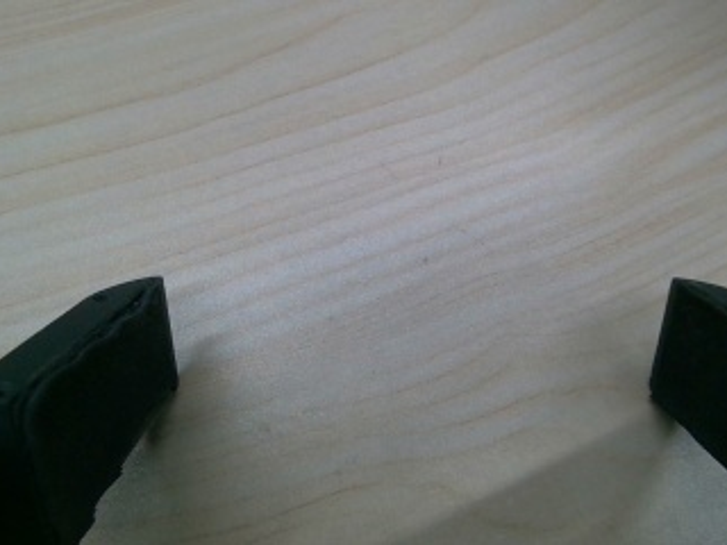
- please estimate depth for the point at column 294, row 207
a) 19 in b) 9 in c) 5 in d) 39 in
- c
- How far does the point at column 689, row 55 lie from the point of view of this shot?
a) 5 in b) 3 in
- a
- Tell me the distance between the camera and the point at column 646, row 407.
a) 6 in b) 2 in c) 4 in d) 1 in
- c
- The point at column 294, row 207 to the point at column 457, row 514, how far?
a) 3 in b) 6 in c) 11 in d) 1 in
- a
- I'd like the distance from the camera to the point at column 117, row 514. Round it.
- 3 in
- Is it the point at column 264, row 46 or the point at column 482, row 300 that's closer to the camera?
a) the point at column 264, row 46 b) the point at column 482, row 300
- b
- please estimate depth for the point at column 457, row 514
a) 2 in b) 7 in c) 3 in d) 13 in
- c
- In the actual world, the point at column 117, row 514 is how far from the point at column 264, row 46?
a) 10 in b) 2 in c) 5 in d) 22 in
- c
